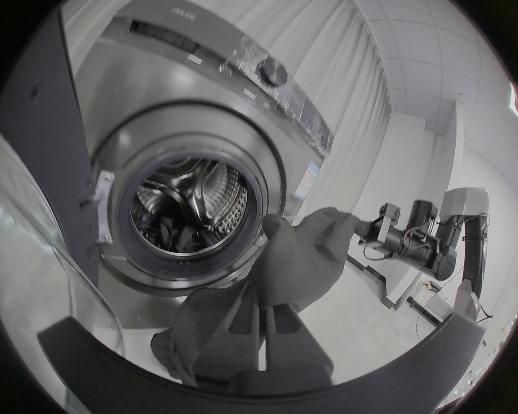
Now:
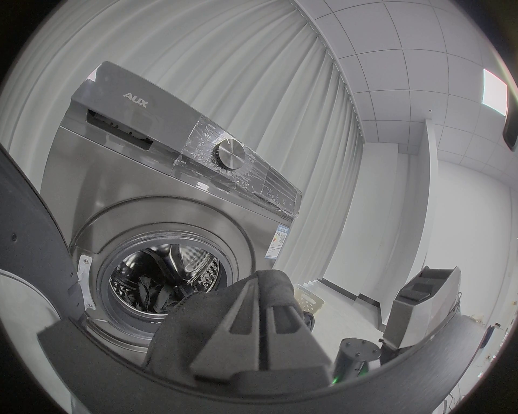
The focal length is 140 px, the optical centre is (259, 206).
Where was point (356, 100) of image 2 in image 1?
[386, 66]
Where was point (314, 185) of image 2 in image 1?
[338, 144]
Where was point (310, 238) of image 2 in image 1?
[328, 200]
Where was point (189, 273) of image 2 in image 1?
[211, 219]
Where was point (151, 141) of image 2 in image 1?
[197, 47]
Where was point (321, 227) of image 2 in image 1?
[340, 191]
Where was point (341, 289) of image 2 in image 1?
[350, 257]
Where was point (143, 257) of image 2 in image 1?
[166, 201]
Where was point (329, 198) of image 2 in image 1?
[351, 162]
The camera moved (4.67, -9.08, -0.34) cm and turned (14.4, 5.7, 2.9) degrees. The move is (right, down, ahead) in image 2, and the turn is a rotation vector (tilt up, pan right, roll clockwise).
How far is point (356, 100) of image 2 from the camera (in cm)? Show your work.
Match in image 1: (386, 66)
Lens distortion: too large to triangulate
Depth by eye ~ 159.8 cm
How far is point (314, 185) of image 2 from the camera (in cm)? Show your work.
Match in image 1: (338, 144)
Lens distortion: too large to triangulate
Depth by eye ~ 126.8 cm
